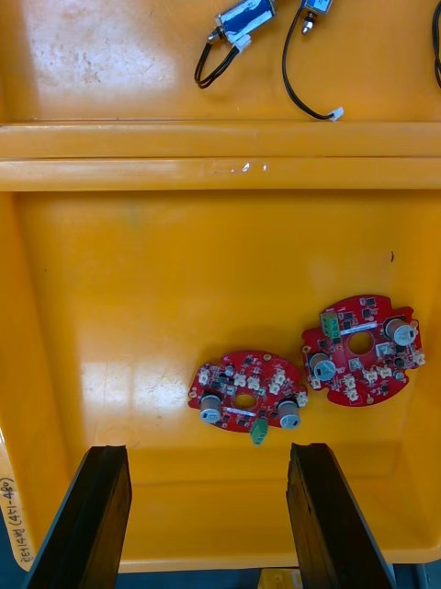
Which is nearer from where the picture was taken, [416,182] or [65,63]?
[416,182]

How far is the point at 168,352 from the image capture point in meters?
0.284

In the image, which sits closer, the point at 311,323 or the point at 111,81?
the point at 111,81

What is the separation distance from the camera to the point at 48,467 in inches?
11.20

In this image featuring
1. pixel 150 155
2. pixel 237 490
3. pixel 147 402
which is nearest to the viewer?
pixel 150 155

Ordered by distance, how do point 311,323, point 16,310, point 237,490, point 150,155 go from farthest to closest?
point 237,490, point 311,323, point 16,310, point 150,155

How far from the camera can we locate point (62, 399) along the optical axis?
0.298 meters

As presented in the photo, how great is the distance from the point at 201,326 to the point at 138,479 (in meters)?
0.169

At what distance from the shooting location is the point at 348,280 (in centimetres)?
26.6

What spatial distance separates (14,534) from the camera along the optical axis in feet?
0.849

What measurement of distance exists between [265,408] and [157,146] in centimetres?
21.9

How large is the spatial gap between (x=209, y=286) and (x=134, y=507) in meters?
0.212

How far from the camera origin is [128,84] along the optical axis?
0.713 ft

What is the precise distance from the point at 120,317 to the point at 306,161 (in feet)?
0.563

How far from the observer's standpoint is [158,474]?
1.081 feet

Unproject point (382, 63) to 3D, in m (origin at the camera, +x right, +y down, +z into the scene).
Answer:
(0.104, -0.135, 0.216)

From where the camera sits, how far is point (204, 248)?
25.4 cm

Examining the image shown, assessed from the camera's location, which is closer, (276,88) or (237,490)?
(276,88)

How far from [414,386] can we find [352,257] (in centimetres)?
13.1

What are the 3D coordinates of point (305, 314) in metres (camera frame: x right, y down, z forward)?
(0.071, 0.022, 0.275)

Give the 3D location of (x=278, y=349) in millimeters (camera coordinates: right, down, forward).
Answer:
(53, 50, 286)

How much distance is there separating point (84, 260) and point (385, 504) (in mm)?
329

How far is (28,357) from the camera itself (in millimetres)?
255
